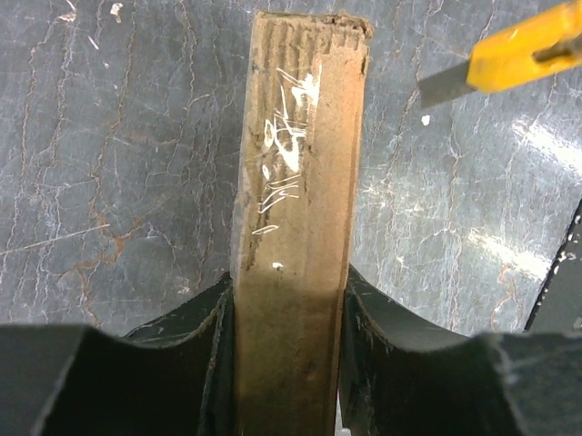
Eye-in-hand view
Input: Is the yellow-handled cutter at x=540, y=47 on the gripper's right or left side?
Output: right
Input: fingertips to the yellow-handled cutter, forward component along the gripper's pointing direction only in centimeters?
Output: 1.4
